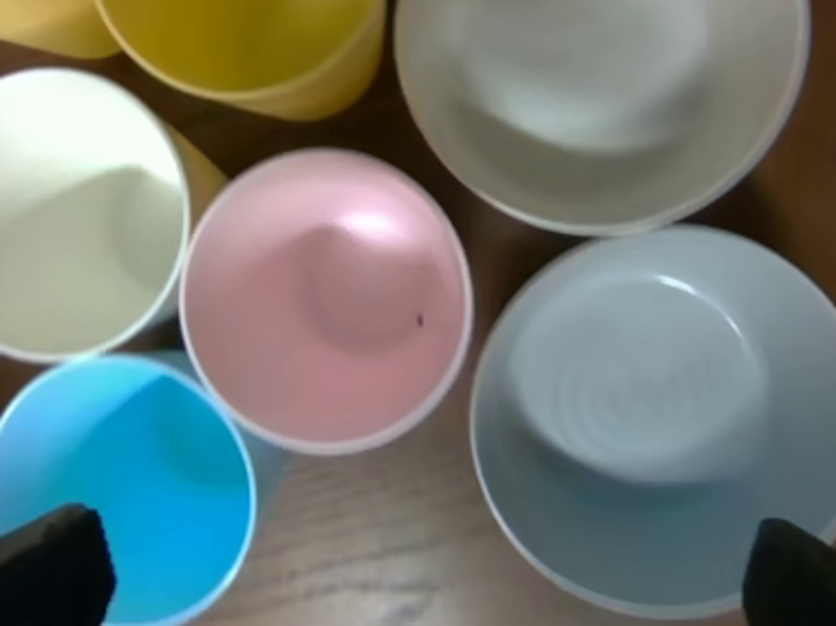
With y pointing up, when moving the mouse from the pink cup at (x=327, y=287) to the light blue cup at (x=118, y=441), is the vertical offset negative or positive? Negative.
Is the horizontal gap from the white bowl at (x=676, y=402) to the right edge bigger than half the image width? No.
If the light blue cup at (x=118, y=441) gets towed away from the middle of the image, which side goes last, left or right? Right.
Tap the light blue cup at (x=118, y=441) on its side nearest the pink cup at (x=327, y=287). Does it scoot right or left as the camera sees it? Left.
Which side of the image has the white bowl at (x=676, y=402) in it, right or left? Right.
